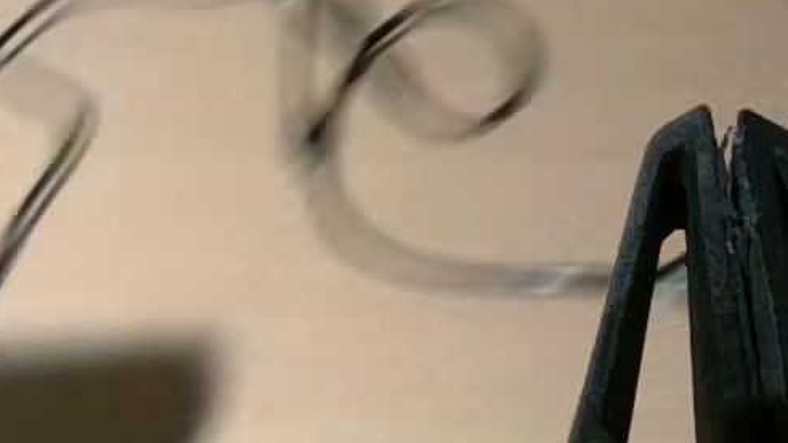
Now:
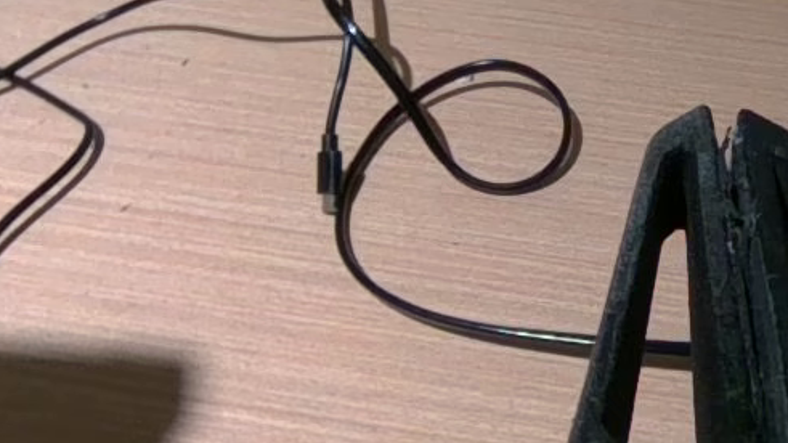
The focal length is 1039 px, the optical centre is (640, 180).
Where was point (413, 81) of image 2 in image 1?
[381, 13]
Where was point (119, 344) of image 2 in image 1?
[151, 319]
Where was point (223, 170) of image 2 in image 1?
[213, 132]
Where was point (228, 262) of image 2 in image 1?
[235, 226]
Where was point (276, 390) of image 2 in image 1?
[300, 348]
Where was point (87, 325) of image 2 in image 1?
[119, 303]
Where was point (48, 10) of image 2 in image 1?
out of view
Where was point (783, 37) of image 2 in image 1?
out of view
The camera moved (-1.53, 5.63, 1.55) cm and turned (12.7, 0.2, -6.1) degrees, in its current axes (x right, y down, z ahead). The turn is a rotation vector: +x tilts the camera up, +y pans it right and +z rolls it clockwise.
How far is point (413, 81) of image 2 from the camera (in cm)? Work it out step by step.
In image 1: (381, 13)
Lens distortion: small
With the camera's turn undone = (381, 13) rotated by (-12.7, -0.2, 6.1) degrees = (387, 218)
Parallax in y = 218 - 81 = 137 px
Pixels from centre = 218 - 180 = 38 px
Depth = (focal length * move down - pixels from centre * move ahead) / parallax = (1039 * 5.63 - 38 * 1.55) / 137 = (5849.57 - 58.9) / 137 = 5790.67 / 137 = 42.3 cm
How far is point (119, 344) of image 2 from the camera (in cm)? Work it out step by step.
In image 1: (151, 319)
Lens distortion: small
With the camera's turn undone = (151, 319) rotated by (-12.7, -0.2, 6.1) degrees = (96, 507)
Parallax in y = 507 - 344 = 163 px
Pixels from centre = 507 - 180 = 327 px
Depth = (focal length * move down - pixels from centre * move ahead) / parallax = (1039 * 5.63 - 327 * 1.55) / 163 = (5849.57 - 506.85) / 163 = 5342.72 / 163 = 32.8 cm
